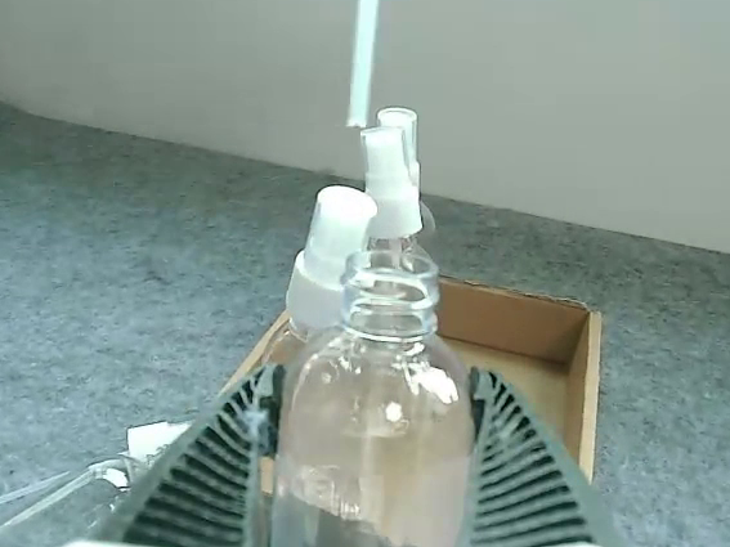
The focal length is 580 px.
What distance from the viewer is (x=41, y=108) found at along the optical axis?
642 mm

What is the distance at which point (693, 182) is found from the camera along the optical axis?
16.00 inches

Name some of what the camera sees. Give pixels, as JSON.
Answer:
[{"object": "uncapped clear bottle", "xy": [375, 411]}]

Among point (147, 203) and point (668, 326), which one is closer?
point (668, 326)

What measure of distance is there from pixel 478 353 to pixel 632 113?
0.697 feet

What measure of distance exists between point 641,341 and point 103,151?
0.49 meters

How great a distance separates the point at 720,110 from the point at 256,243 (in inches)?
13.10

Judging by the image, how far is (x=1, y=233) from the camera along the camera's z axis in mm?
442

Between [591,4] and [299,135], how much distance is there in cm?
26.1

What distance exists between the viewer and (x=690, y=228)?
0.42 metres

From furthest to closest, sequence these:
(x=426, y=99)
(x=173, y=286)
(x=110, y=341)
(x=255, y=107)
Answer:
(x=255, y=107), (x=426, y=99), (x=173, y=286), (x=110, y=341)

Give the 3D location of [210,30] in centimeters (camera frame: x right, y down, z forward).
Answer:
(-13.2, -20.9, 50.6)

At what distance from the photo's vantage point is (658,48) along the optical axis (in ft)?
1.22

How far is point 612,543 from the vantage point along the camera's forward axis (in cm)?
7.7

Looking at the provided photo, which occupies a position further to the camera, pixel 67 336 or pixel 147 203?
pixel 147 203

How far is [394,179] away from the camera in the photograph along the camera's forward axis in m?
0.22

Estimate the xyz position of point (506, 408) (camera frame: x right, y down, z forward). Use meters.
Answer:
(0.026, 0.025, 0.106)

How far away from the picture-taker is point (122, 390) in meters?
0.31
